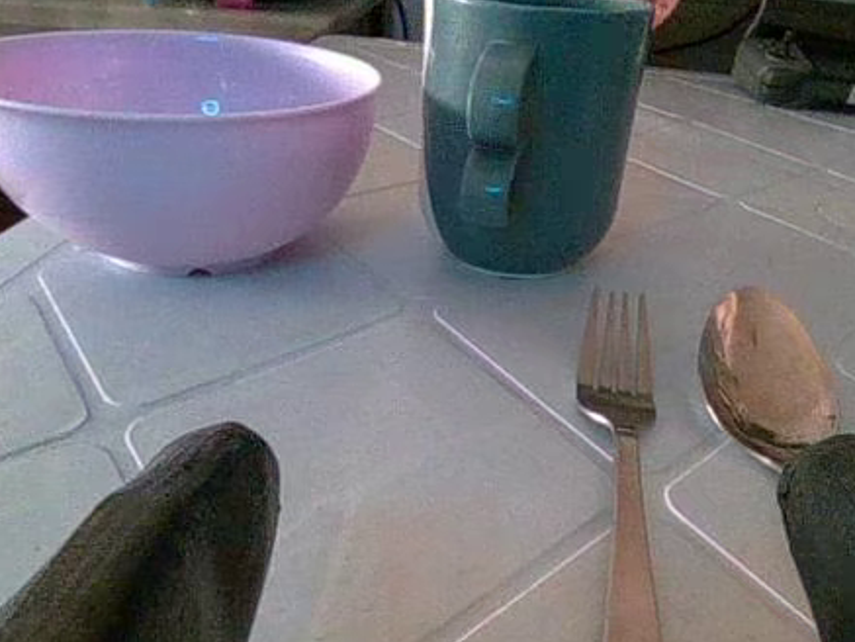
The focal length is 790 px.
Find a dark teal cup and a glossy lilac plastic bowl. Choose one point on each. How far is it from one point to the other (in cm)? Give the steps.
Dark teal cup: pixel (535, 67), depth ≈ 23.8 cm
Glossy lilac plastic bowl: pixel (175, 151), depth ≈ 21.8 cm
Difference in the image plane ≈ 10.6 cm
Depth difference = 23.8 - 21.8 = 2.0 cm
Straight-line distance = √(difference in the image plane² + depth difference²) = √(10.6² + 2.0²) = 10.8 cm
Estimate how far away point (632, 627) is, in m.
0.154
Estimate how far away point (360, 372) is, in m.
0.228
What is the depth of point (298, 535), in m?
0.169
